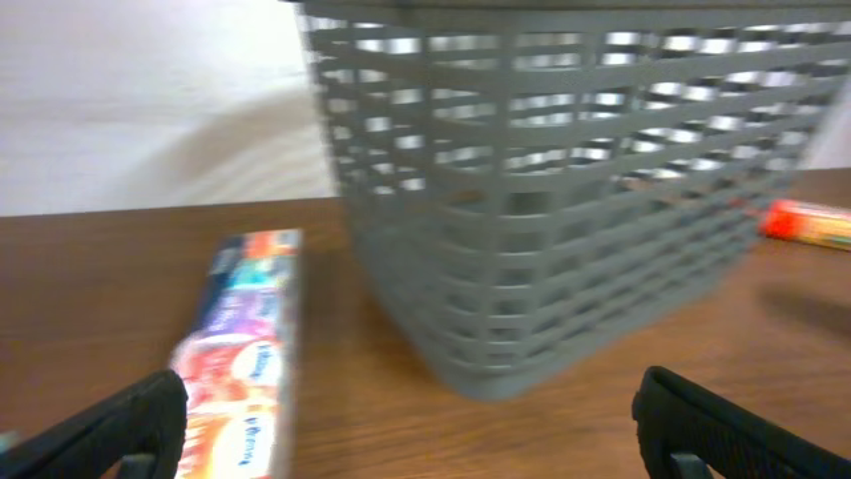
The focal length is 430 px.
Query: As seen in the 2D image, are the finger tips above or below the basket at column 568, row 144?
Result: below
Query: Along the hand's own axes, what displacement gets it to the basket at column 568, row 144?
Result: 6.5 centimeters to the right, 2.5 centimeters up, 12.4 centimeters forward
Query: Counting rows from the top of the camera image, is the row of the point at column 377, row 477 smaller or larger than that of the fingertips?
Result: larger
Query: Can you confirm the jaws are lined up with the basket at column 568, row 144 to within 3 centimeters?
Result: no
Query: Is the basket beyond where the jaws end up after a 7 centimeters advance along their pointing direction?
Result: yes
